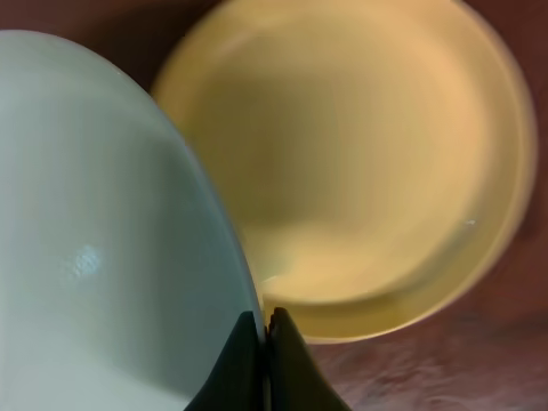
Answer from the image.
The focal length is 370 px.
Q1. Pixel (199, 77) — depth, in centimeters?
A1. About 21.4 centimeters.

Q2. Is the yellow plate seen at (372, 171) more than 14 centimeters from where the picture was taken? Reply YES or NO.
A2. YES.

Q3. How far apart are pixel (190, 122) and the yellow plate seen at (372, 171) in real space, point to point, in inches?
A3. Roughly 4.1 inches.

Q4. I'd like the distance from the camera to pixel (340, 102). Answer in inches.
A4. The depth is 7.6 inches.

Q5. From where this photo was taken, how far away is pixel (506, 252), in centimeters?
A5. 17.6 centimeters.

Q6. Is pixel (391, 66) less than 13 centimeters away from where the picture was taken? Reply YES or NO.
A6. NO.

